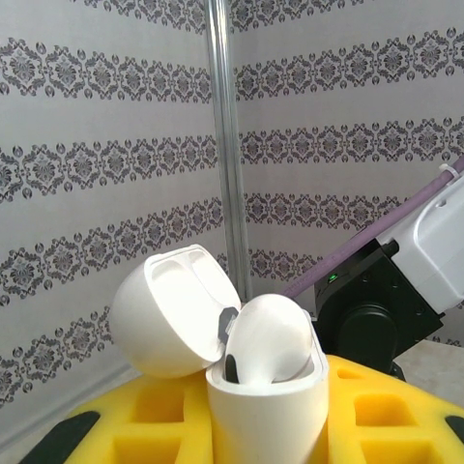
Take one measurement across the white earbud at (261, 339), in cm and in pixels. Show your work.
Real span ≈ 1.5 cm
Opposite edges: (228, 339), (311, 339)
Span in pixels = 311 − 228 = 83 px
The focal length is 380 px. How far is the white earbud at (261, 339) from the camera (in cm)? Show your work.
Depth = focal length × real span / span in pixels = 380 × 1.5 / 83 = 6.9 cm
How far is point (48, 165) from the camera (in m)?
0.537
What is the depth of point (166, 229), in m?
0.736
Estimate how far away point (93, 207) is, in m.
0.601
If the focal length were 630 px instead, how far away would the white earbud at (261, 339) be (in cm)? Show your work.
Depth = focal length × real span / span in pixels = 630 × 1.5 / 83 = 11.4 cm
